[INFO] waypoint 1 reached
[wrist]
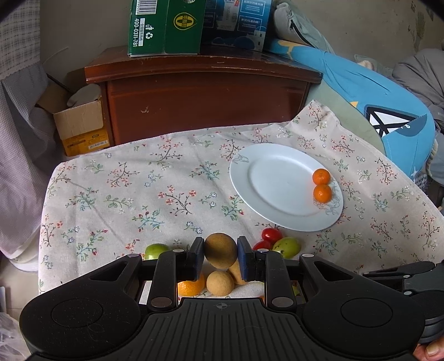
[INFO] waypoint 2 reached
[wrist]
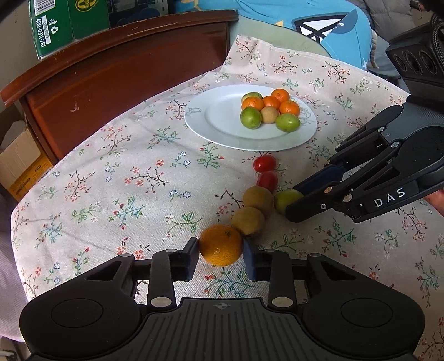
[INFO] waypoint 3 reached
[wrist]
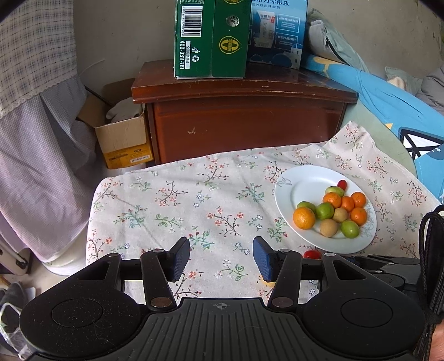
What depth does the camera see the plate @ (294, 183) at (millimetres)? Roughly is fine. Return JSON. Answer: {"result_mm": 365}
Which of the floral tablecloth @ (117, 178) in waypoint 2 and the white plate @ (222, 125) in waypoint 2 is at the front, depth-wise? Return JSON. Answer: {"result": "floral tablecloth"}
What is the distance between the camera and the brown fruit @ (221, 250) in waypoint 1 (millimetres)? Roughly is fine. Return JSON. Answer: {"result_mm": 137}
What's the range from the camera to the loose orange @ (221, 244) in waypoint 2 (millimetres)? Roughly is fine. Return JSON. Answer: {"result_mm": 142}
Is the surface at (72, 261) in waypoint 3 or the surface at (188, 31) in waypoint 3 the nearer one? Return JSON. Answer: {"result": "surface at (188, 31) in waypoint 3"}
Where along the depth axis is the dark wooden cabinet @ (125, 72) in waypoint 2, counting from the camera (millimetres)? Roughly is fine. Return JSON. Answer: {"result_mm": 274}
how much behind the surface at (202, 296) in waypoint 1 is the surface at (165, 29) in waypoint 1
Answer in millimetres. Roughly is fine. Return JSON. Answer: {"result_mm": 32}
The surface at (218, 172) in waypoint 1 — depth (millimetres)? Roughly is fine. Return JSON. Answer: {"result_mm": 341}
